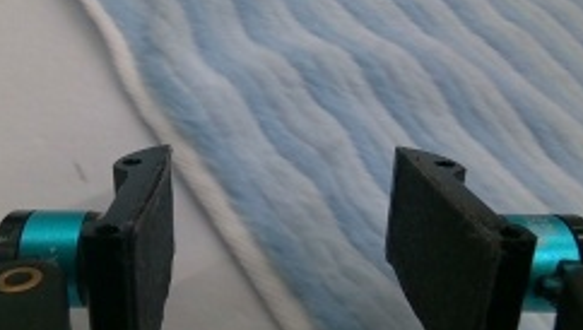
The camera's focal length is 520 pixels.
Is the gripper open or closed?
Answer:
The gripper is open.
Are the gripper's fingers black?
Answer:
Yes, the gripper's fingers are black.
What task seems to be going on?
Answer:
Possibly handling or folding a cloth.
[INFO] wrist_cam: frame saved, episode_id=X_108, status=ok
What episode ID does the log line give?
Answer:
The episode ID is X_108.
Tell me which of the white hem near x=227, y=225 and the towel near x=446, y=56 is more distant from the lens.
Answer:
I'd go with the towel.
Along the viewing direction, how far away is the spot at x=420, y=249? Report lengths in millimeters.
Answer:
92 millimeters from the camera.
Quick sanity check: the spot at x=562, y=179 more than 300 millimeters out from the camera? Write 1 for yes and 0 for no.
Answer:
0
